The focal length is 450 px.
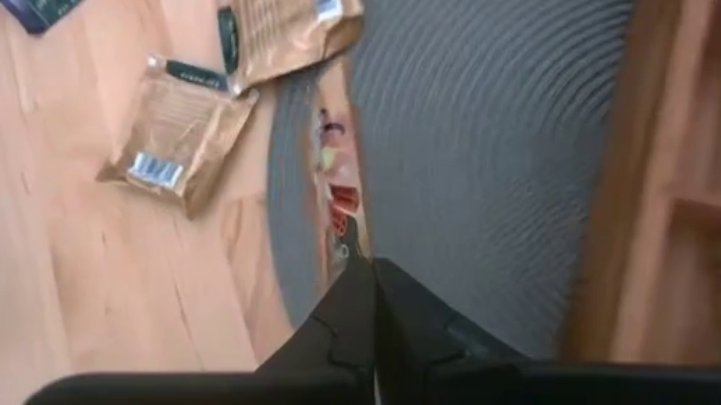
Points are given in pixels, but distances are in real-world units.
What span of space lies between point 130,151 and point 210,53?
6.6 centimetres

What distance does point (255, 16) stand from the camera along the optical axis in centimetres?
22.7

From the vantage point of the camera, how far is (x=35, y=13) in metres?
0.242

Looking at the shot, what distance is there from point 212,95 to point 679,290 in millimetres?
224

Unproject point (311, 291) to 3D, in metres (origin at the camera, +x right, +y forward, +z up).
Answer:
(-0.023, 0.209, -0.041)

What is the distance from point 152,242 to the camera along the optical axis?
0.220 metres

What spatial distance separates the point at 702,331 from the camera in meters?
0.189

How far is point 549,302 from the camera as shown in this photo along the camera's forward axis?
20.1 centimetres

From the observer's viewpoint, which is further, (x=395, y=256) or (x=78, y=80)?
(x=78, y=80)

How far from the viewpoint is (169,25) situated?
0.238 m

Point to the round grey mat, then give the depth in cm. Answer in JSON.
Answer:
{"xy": [498, 131], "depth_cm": 21.5}

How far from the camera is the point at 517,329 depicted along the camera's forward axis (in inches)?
7.90

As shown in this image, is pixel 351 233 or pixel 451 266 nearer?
pixel 351 233

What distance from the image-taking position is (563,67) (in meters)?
0.217

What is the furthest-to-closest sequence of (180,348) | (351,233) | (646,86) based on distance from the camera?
1. (180,348)
2. (646,86)
3. (351,233)

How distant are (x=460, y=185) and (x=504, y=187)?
0.020 metres

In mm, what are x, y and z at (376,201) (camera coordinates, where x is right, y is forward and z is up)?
(7, 214, 1)
